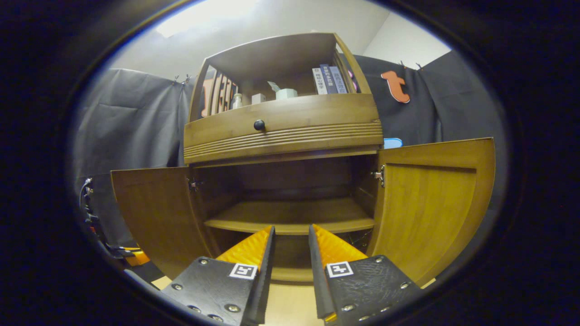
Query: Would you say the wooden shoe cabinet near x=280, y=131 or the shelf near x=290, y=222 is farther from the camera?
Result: shelf
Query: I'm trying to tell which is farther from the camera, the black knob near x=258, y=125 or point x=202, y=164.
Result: point x=202, y=164
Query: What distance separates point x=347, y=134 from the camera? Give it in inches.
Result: 12.6
